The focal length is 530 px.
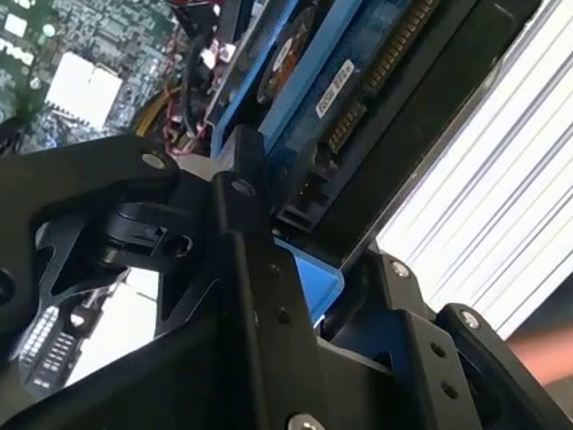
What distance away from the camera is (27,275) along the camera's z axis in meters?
0.068

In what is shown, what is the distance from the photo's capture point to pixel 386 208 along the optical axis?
0.112m

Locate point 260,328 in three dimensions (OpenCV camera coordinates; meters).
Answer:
(-0.004, 0.016, 0.077)

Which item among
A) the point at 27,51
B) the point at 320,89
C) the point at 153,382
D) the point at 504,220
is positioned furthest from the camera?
the point at 504,220

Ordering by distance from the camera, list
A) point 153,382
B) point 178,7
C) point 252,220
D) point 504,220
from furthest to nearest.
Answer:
point 504,220, point 178,7, point 252,220, point 153,382

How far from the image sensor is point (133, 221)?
100 mm

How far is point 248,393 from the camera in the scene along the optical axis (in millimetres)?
68

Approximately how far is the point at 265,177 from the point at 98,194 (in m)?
0.046

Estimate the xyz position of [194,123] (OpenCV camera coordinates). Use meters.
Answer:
(-0.058, -0.058, 0.334)

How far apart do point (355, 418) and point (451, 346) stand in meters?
0.028

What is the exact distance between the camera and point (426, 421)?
7.8 centimetres

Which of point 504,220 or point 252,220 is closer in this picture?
point 252,220

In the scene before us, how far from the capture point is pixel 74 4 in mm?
356

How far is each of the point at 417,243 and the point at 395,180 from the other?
378 mm

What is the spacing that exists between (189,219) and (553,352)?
0.667 metres

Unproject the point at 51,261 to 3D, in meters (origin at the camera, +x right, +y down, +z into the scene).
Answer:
(-0.042, 0.008, 0.093)

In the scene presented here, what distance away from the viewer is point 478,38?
9.7cm

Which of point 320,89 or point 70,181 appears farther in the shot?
point 320,89

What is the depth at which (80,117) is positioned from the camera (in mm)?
391

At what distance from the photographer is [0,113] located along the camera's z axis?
39.0 cm

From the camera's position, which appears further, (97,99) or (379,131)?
(97,99)

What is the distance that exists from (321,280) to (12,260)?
62 mm

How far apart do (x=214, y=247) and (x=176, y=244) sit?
0.046 feet
